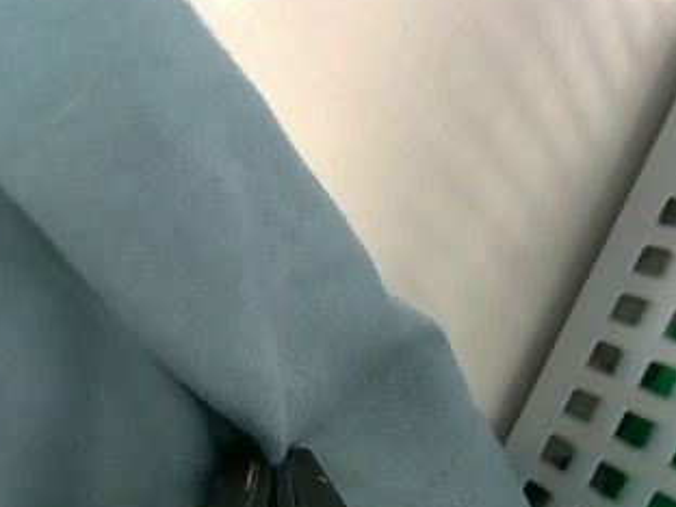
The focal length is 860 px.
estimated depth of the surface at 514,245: 17.7 cm.
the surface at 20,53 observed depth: 10.3 cm.
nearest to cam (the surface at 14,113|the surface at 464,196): The surface at 14,113.
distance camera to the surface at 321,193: 13.5 cm.
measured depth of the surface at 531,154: 17.3 cm.
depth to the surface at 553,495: 16.7 cm.
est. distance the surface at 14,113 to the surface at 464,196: 8.8 cm.
